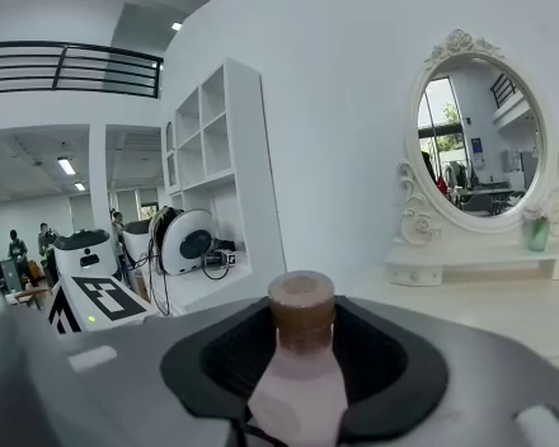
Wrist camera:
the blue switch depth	blue switch not found
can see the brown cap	yes
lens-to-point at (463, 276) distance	43.7 cm
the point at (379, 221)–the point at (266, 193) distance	59.0 cm
